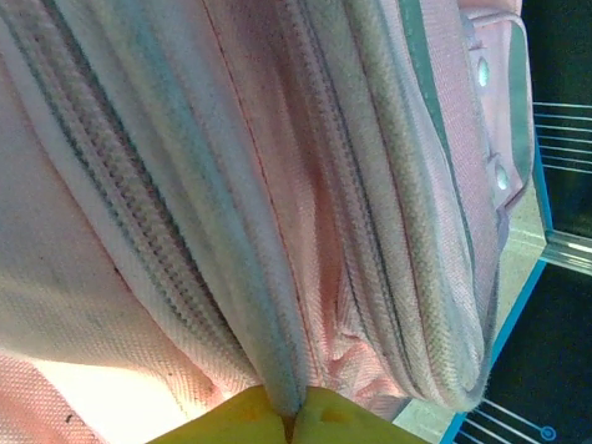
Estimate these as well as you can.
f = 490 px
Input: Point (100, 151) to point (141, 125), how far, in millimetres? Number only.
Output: 8
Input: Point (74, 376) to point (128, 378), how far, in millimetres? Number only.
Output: 12
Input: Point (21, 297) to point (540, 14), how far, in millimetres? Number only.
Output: 512
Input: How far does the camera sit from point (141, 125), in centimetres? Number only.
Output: 7.2
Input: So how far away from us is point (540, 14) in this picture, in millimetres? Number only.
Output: 461
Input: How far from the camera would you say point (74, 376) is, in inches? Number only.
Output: 3.8
